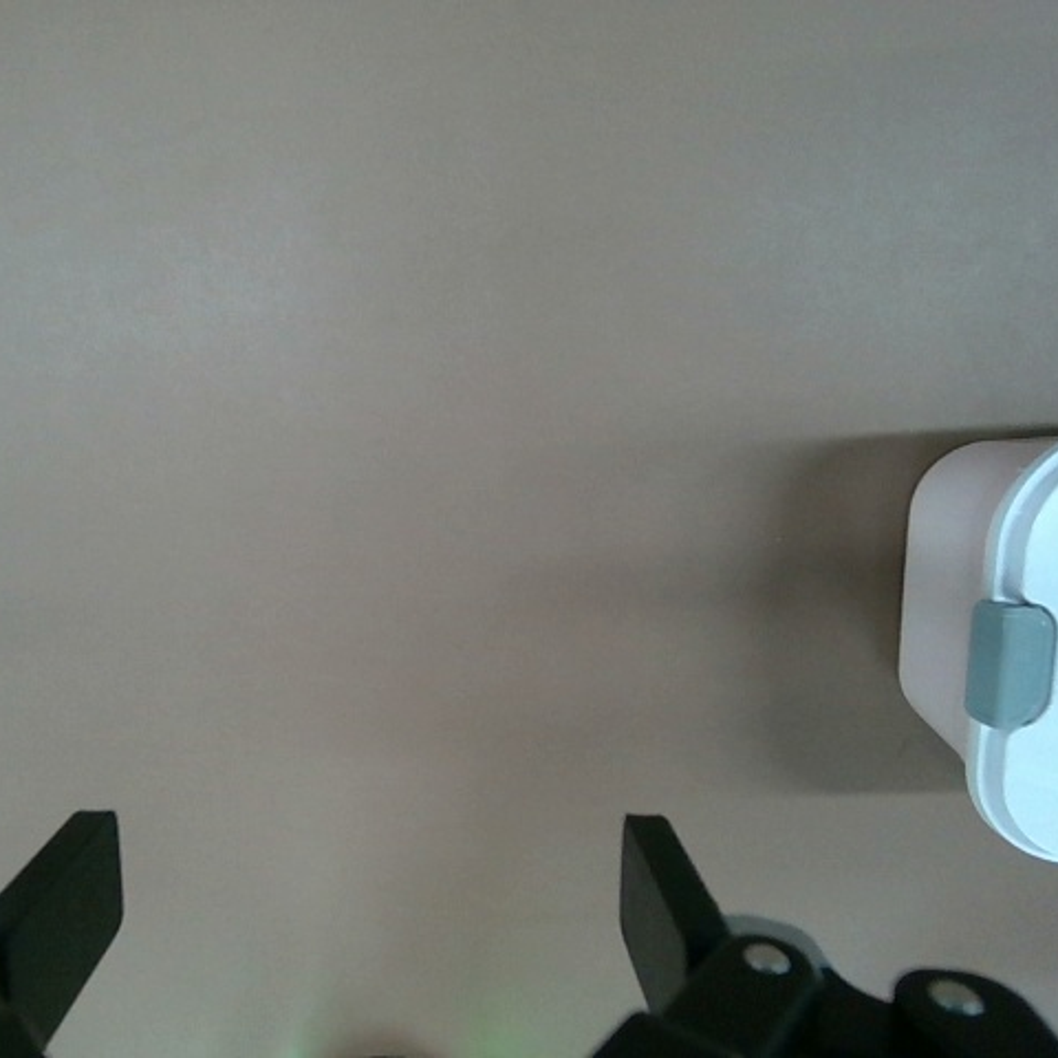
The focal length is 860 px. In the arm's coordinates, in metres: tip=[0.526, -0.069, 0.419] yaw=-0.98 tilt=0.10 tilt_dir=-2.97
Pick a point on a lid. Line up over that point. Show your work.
Lid: at (1045, 633)
Where the gripper would land: (434, 516)
Gap right in the image ≈ 0.307 m
Gap up in the image ≈ -0.037 m
Image right, in the arm's axes = (cos(yaw), sin(yaw)) = (cos(-0.98), sin(-0.98)) = (0.557, -0.830)
Image up, in the arm's axes = (-sin(yaw), cos(yaw)) = (0.830, 0.557)
Move = gap right × image right + gap up × image up = 0.307 × (0.557, -0.830) + (-0.037) × (0.830, 0.557) = (0.140, -0.275) m
Target = tip + move = (0.526, -0.069) + (0.140, -0.275) = (0.666, -0.344) m
Distance to move = √(0.140² + (-0.275)²) = 0.309 m
Already lined up (within 0.02 m)? 0.309 ≥ 0.02, so no
